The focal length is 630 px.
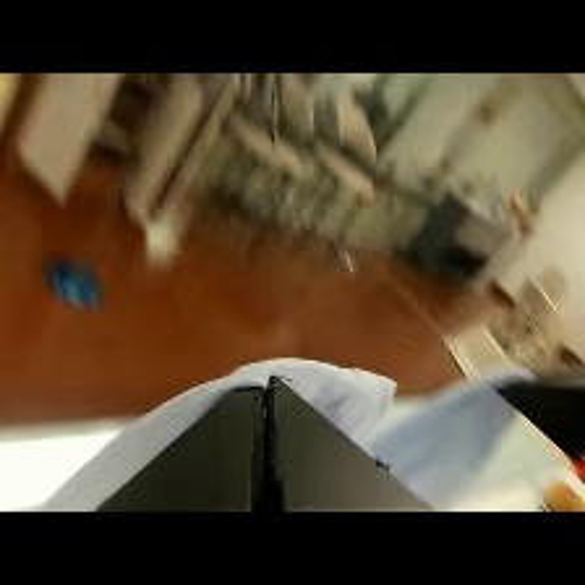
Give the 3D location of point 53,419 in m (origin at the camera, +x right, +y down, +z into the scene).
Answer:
(-0.647, 0.345, 1.855)

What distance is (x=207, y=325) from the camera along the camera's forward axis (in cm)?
277.0

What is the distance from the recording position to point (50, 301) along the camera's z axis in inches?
88.60

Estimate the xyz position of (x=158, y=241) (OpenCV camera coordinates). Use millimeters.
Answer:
(-558, -299, 3062)

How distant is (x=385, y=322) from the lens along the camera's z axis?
4.11m

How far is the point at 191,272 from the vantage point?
3.03 meters

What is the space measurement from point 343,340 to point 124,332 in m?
1.50

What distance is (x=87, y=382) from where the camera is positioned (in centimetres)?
206.1

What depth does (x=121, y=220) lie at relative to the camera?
299.0 cm

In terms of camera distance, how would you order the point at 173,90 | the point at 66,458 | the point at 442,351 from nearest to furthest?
1. the point at 66,458
2. the point at 173,90
3. the point at 442,351

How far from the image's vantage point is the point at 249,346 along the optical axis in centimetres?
286.3

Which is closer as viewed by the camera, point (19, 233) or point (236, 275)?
point (19, 233)

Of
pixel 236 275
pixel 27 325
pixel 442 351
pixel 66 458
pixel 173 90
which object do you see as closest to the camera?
pixel 66 458

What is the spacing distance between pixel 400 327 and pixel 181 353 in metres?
2.09

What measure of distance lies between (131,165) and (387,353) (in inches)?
73.97

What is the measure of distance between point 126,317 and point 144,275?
359mm

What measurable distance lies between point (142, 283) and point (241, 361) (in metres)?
0.55

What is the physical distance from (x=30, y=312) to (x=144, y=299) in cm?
56.7

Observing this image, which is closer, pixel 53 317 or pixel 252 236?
pixel 53 317

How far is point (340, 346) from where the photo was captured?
135.99 inches

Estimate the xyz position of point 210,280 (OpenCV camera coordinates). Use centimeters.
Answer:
(-30.6, -10.9, 309.0)

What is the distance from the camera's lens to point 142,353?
234.9 centimetres

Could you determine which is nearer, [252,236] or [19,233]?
[19,233]
